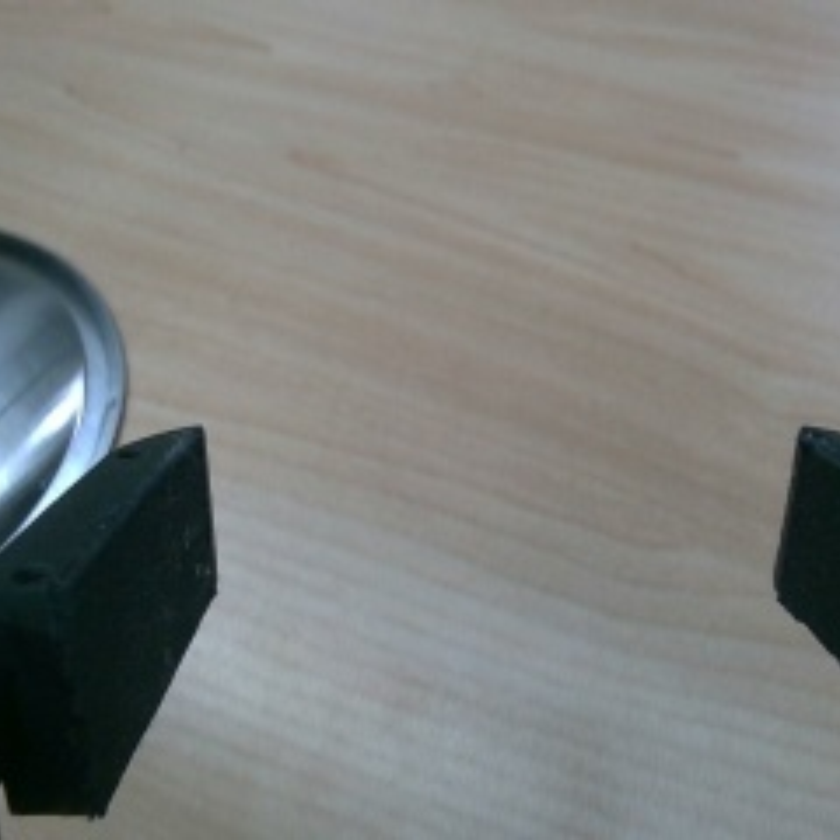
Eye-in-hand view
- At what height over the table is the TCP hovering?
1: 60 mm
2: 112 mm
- 1
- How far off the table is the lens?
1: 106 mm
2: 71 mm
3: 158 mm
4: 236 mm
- 3
